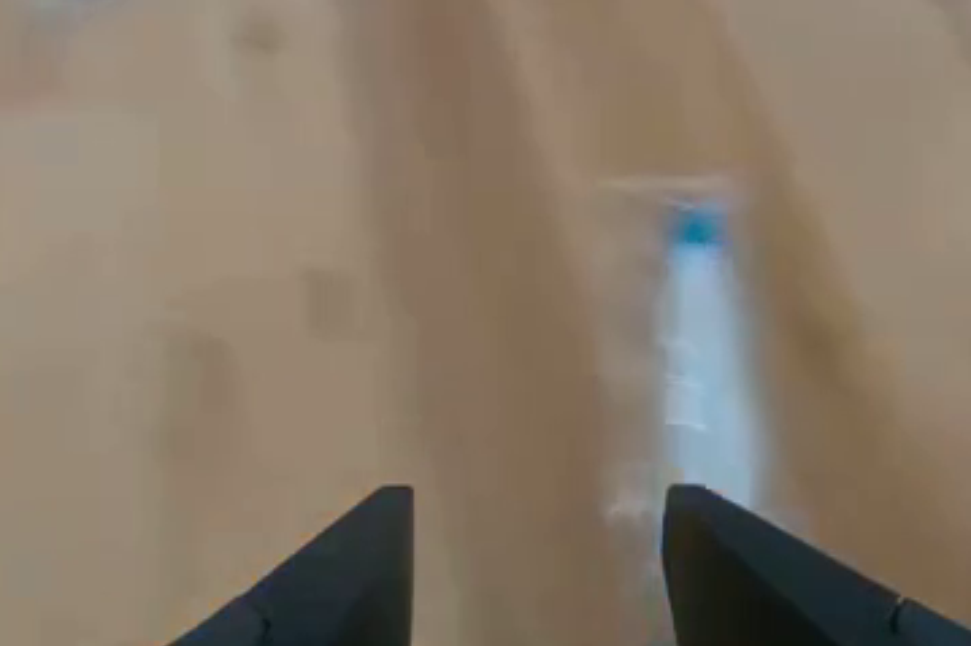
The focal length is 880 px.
distance camera to the blue toothbrush at pixel [691, 377]: 16 centimeters
left/right shift for the blue toothbrush at pixel [691, 377]: 3 centimeters right
